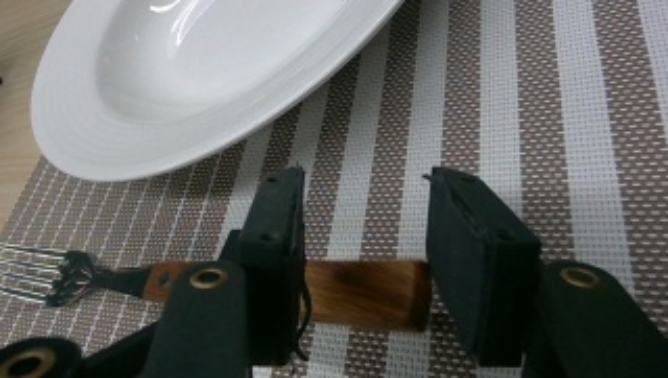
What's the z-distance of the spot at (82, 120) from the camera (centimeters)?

It's roughly 18.8 centimeters from the lens.

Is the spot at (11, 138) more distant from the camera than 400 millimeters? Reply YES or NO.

NO.

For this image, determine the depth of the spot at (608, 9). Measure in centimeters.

It's about 13.7 centimeters away.

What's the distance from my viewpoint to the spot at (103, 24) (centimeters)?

Its depth is about 23.2 centimeters.

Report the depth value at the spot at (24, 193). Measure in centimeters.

Around 24.6 centimeters.

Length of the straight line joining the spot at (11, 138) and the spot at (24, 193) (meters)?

Straight line: 0.065 meters.

